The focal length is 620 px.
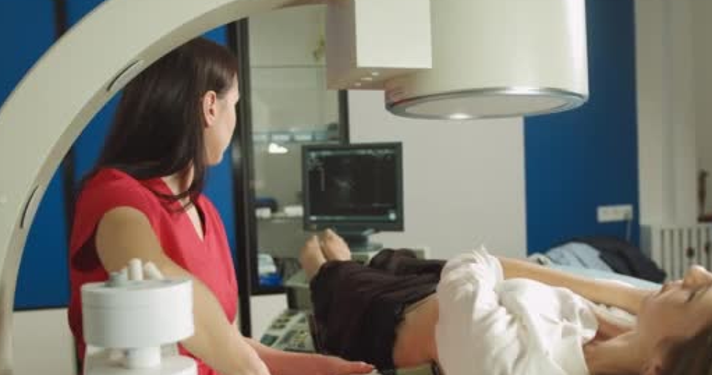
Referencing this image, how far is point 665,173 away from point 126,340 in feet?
13.0

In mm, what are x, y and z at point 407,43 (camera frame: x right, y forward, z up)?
(55, 666, 152)

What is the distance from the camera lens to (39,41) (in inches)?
123

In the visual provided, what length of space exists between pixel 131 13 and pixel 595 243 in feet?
10.2

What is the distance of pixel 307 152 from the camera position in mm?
2825

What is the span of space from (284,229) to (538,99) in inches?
114

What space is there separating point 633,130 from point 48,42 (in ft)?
10.9

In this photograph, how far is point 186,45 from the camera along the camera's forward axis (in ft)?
3.35

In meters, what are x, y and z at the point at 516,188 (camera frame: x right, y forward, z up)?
(0.92, 3.61, -0.01)

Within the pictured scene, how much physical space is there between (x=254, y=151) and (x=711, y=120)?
109 inches

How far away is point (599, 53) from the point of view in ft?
12.3

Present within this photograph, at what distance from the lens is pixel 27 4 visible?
3.09m

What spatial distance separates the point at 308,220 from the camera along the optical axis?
112 inches

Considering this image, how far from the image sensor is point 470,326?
1079mm

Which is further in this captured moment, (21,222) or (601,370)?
(601,370)

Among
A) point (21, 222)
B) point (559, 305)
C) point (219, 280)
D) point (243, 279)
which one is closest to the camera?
point (21, 222)

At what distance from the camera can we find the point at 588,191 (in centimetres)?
377

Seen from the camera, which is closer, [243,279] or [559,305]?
[559,305]

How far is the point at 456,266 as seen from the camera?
130 centimetres

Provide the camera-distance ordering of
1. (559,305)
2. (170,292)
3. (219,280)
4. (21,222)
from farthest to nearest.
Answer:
(559,305) → (219,280) → (21,222) → (170,292)

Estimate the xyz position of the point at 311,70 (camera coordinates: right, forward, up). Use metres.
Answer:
(-0.26, 3.68, 0.69)

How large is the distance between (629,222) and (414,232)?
4.46ft

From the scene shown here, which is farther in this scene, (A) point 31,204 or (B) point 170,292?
(A) point 31,204
